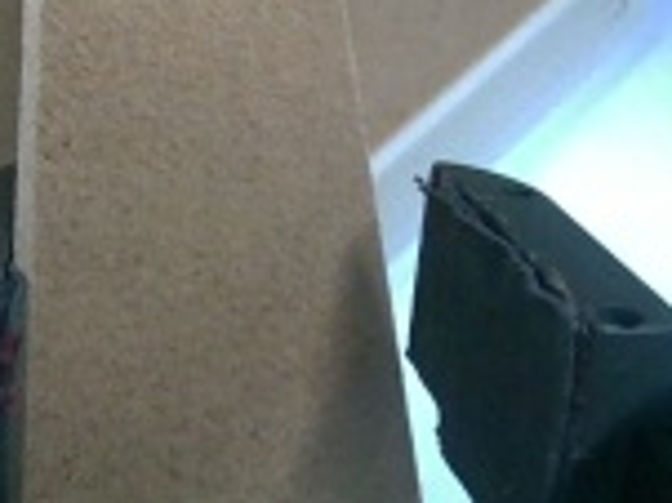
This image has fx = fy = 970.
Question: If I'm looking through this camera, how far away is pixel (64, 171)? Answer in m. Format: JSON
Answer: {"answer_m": 0.086}

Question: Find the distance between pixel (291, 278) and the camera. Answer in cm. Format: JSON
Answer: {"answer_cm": 9.5}

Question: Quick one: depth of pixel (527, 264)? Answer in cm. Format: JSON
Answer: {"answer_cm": 8.7}

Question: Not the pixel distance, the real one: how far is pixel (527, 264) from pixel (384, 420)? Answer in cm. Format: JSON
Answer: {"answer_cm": 2.1}

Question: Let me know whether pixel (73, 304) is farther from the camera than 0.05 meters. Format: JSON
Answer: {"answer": true}

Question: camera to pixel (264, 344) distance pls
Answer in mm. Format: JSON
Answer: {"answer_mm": 91}

